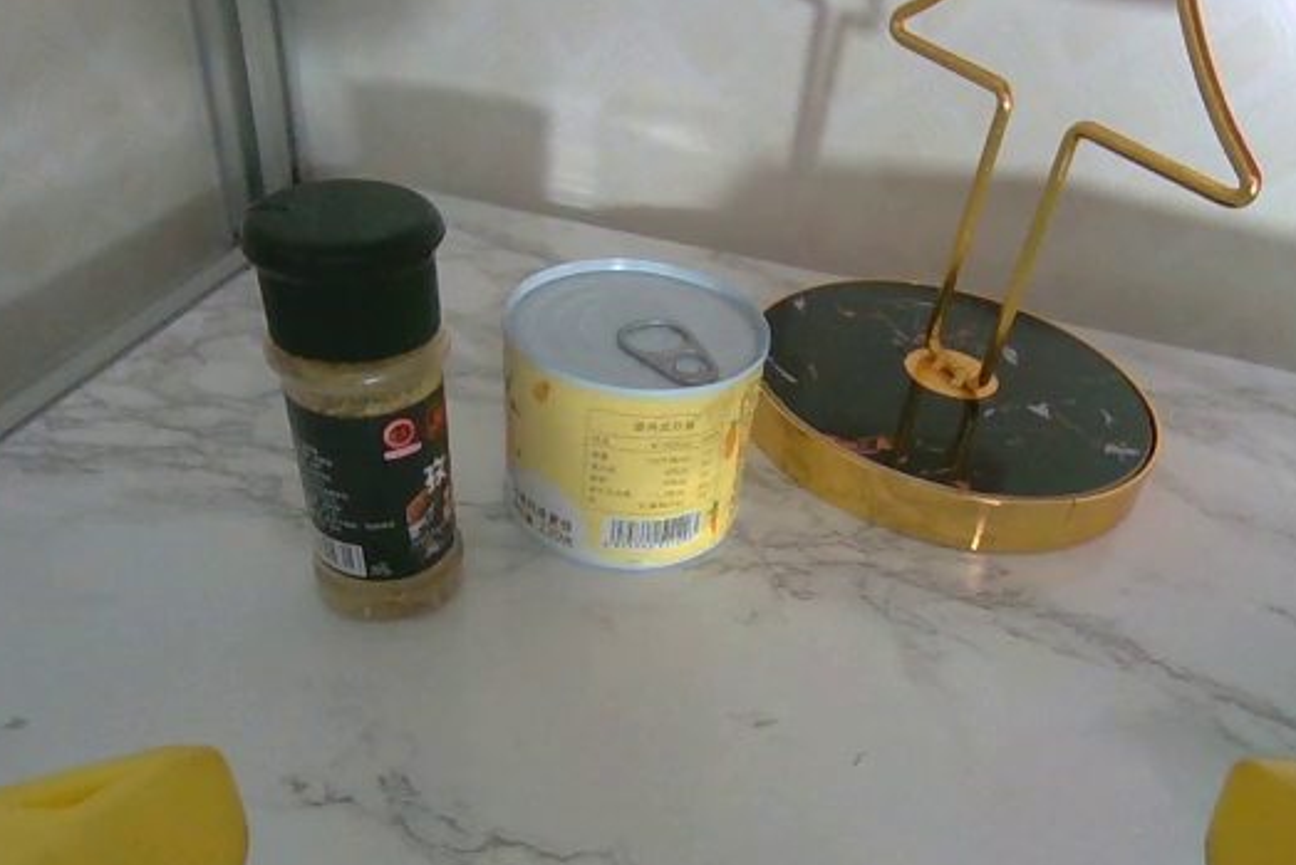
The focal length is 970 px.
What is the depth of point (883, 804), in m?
0.23
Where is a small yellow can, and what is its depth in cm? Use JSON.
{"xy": [633, 439], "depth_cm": 25.4}
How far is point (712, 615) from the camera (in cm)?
27.3
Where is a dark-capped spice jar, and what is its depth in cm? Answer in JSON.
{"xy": [353, 397], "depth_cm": 21.1}
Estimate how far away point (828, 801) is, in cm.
22.9
